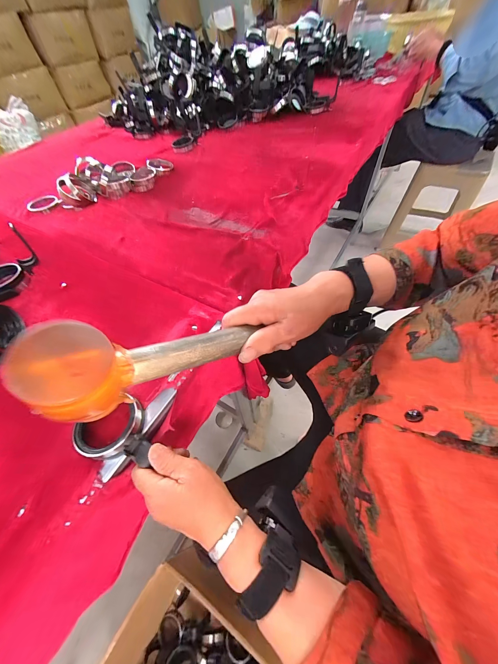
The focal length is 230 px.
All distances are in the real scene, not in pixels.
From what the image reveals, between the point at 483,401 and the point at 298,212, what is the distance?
1.501 feet

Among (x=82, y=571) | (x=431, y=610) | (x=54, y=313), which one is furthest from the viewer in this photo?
(x=54, y=313)

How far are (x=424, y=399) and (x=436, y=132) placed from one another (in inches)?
58.38

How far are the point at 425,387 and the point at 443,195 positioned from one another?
1697mm

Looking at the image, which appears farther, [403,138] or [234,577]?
[403,138]

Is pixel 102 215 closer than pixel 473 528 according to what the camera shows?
No

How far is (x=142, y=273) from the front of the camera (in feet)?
1.410

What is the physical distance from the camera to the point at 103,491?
0.240 m

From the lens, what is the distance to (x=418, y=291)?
11.11 inches

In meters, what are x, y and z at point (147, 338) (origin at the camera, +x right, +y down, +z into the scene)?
(-0.154, 0.010, 0.353)

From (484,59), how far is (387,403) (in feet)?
4.691

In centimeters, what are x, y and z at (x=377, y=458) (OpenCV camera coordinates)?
(9.8, 9.7, 17.9)

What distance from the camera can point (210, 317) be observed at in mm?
362

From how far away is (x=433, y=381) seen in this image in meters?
0.197

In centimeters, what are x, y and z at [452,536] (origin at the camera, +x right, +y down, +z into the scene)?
(12.2, 12.3, 14.0)

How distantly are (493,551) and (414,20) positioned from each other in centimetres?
263.5

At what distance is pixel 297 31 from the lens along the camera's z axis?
1340mm

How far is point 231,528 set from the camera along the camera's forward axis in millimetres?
215

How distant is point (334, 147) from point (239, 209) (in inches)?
17.17

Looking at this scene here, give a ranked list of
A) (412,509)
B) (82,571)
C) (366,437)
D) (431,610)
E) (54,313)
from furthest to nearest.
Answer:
(54,313) → (82,571) → (366,437) → (412,509) → (431,610)

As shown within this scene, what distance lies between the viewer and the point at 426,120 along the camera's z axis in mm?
1027

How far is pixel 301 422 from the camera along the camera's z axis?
37.95 inches

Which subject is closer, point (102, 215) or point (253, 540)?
point (253, 540)
